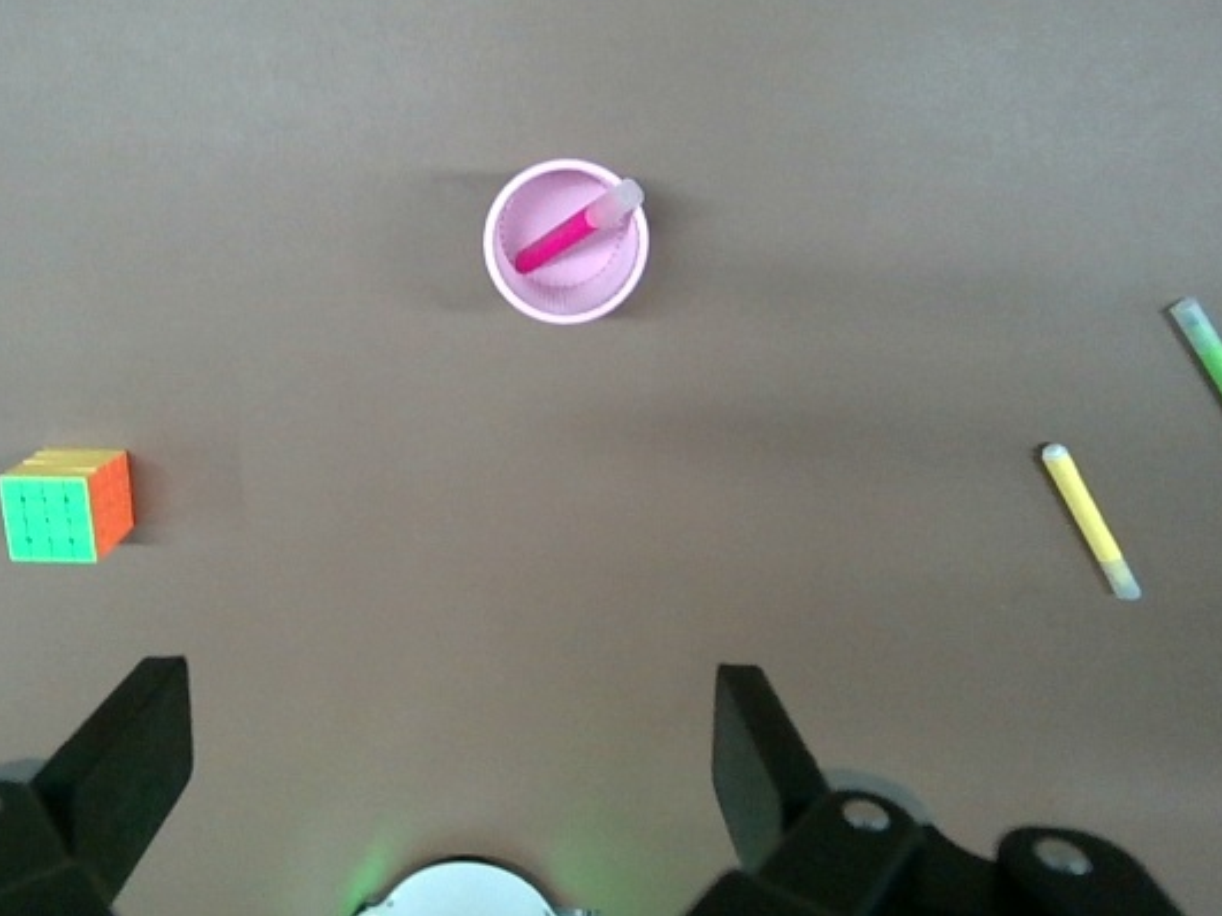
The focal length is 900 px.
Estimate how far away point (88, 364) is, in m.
0.618
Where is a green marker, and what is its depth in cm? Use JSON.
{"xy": [1186, 311], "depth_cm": 58.1}
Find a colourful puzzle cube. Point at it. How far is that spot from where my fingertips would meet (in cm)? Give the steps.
Where the fingertips would meet: pixel (454, 715), depth ≈ 16.4 cm
Colourful puzzle cube: pixel (67, 500), depth ≈ 58.1 cm
Ahead = object depth − fingertip depth = 58.1 − 16.4 = 41.7 cm
Right of the fingertips ≈ -27.9 cm
Down from the fingertips ≈ 1.8 cm
Distance = √(ahead² + right² + down²) = √(41.7² + (-27.9)² + 1.8²) = 50.2 cm
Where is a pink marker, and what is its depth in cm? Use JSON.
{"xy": [604, 212], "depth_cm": 48.3}
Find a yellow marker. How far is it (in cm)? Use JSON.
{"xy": [1059, 461], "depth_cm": 60.5}
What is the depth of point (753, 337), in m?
0.599
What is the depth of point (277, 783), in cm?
69.8
